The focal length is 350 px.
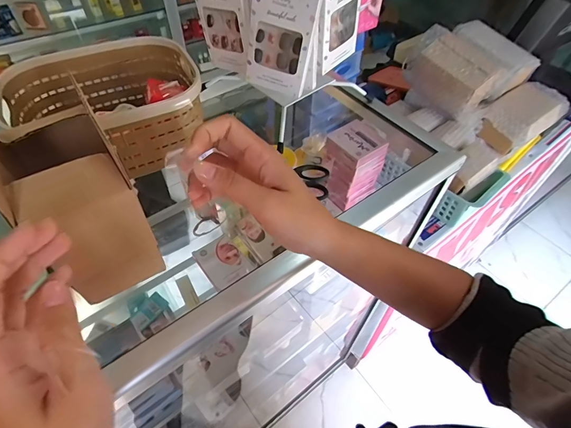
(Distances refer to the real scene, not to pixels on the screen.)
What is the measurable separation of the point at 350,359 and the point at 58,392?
48.64 inches

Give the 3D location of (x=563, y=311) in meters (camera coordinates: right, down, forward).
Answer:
(1.152, 0.405, 1.446)

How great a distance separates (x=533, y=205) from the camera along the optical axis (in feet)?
5.249

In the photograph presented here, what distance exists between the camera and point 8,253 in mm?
174

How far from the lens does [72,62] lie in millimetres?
434

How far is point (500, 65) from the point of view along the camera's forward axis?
0.643 meters

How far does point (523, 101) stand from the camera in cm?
65.2

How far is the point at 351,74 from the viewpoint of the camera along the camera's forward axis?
29.60 inches

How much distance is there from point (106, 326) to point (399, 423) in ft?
3.165

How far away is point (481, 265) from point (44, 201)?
164.2 cm

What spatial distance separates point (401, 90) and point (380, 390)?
1000 millimetres

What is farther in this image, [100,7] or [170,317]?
[100,7]

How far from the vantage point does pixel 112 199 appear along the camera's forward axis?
267mm

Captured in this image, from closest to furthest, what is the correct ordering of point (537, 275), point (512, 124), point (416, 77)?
point (512, 124), point (416, 77), point (537, 275)

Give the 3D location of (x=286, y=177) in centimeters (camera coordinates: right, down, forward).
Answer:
(0.0, -2.6, 24.5)

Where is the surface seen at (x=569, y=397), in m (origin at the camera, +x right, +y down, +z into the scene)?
(0.187, 0.121, 0.230)

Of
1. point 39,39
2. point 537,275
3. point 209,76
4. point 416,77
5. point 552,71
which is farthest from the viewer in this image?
point 537,275

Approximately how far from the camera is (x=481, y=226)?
0.899 meters

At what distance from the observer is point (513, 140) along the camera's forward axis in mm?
640

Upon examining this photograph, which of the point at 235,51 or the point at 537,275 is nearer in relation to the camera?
the point at 235,51

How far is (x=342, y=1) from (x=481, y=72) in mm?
371

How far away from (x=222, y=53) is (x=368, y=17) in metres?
0.370

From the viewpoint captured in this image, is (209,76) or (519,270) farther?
(519,270)
